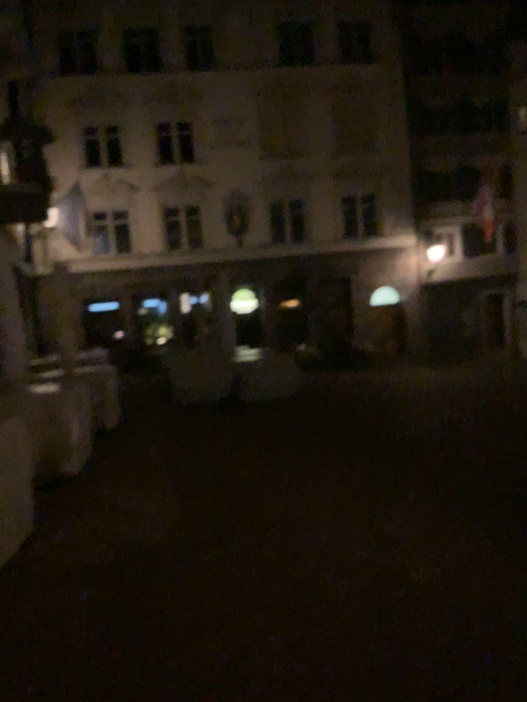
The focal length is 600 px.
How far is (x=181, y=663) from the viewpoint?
267cm

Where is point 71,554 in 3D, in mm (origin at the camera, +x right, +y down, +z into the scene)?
(-1264, 1396, 3939)

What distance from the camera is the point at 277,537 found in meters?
4.18

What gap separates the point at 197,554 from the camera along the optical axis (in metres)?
3.89

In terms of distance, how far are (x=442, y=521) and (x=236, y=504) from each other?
1623 millimetres

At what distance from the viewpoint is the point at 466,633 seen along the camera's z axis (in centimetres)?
294

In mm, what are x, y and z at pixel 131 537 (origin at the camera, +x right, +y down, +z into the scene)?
(-919, 1368, 4188)

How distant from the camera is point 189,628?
298 cm

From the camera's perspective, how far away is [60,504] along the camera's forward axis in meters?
4.95

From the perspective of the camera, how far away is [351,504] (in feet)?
16.1

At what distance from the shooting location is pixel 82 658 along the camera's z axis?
8.97 ft

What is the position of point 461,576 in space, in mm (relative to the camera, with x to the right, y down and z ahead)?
(1210, 1417, 3621)

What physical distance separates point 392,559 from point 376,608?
2.35ft

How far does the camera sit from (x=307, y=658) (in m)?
2.71
